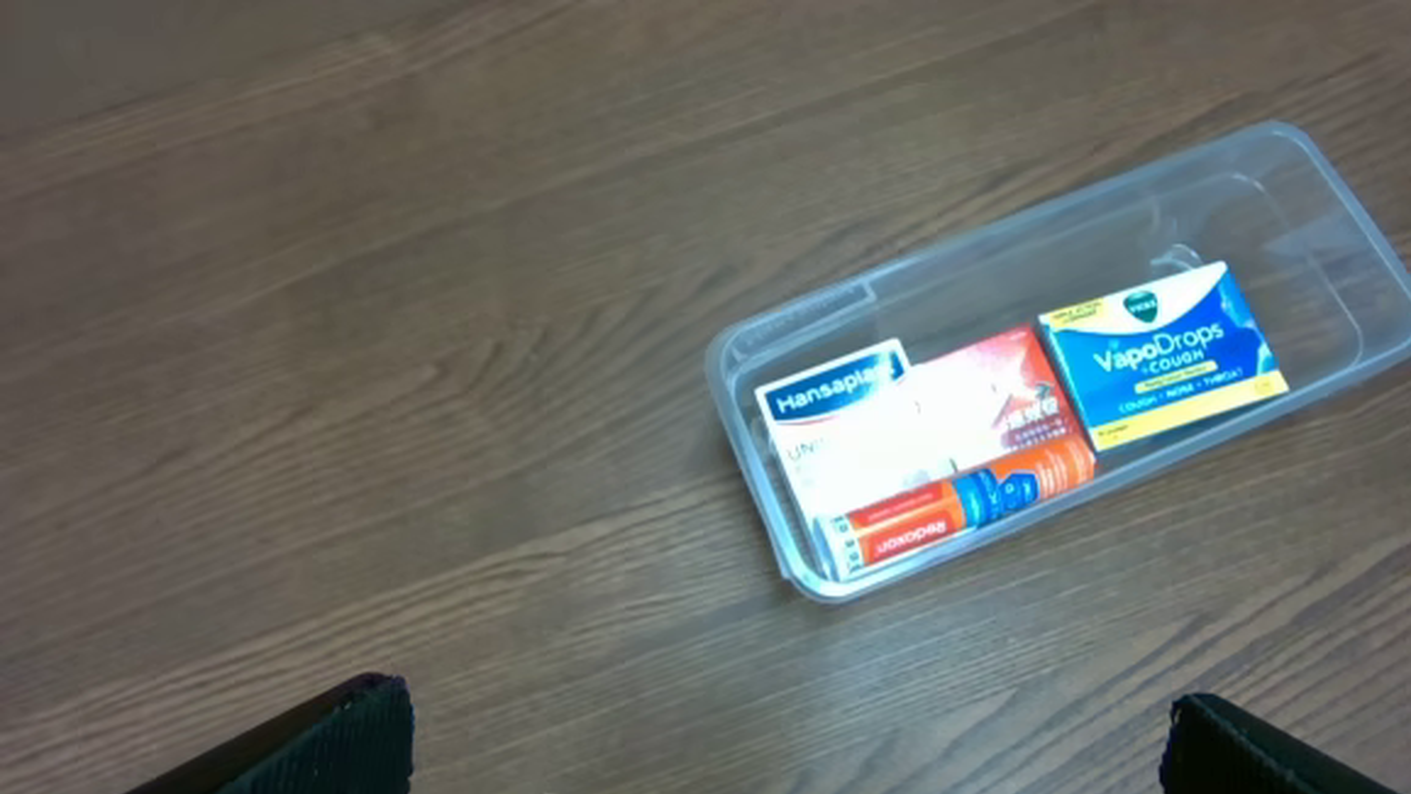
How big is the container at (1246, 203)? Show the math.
Actual span ~ 31.9 cm
Edges: (747, 480), (1375, 228)
Apparent span = sqrt((1375 - 747)**2 + (480 - 228)**2) = 677 px
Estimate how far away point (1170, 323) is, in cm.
43.1
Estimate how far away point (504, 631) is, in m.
0.42
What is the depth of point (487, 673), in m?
0.41
